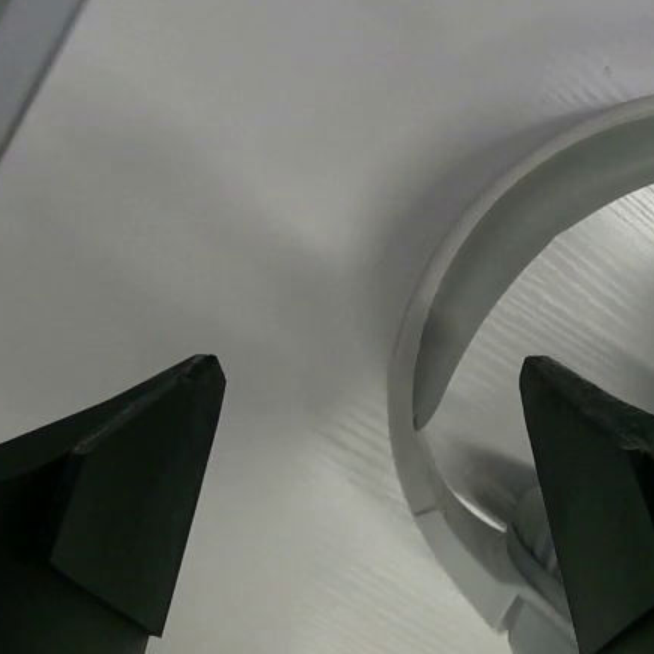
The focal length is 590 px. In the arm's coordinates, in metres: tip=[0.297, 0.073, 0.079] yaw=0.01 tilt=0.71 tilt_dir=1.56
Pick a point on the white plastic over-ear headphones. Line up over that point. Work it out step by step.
White plastic over-ear headphones: at (642, 143)
Where the gripper would land: (373, 315)
Offset right in the image ≈ 0.082 m
Offset up in the image ≈ 0.057 m
Image right, in the arm's axes = (cos(yaw), sin(yaw)) = (cos(0.01), sin(0.01)) = (1.000, 0.010)
Image up, in the arm's axes = (-sin(yaw), cos(yaw)) = (-0.010, 1.000)
Move = offset right * image right + offset up * image up = 0.082 * (1.000, 0.010) + 0.057 * (-0.010, 1.000) = (0.081, 0.058) m
New position = tip + move = (0.297, 0.073) + (0.081, 0.058) = (0.378, 0.131) m
Length of the move = sqrt(0.081^2 + 0.058^2) = 0.100 m
Lined up before moving (within 0.02 m)? 0.100 >= 0.02, so no
